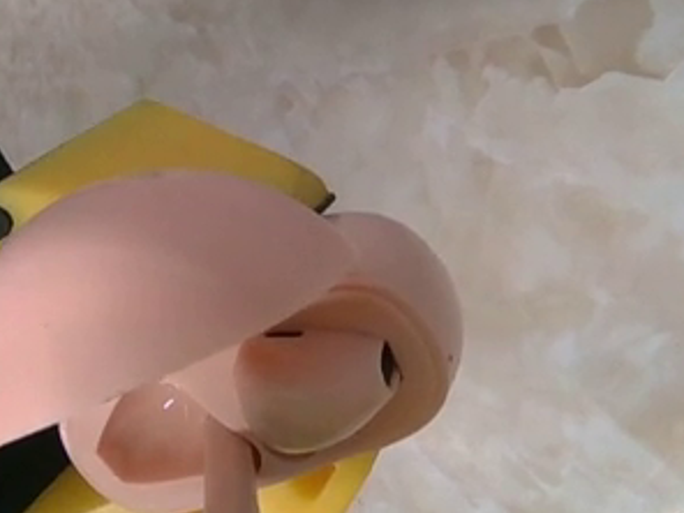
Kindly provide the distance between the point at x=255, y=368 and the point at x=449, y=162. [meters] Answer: 0.239
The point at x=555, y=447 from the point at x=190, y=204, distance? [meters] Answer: 0.247
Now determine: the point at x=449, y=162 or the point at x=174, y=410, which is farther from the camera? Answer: point at x=449, y=162
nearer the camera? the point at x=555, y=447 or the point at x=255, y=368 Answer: point at x=255, y=368
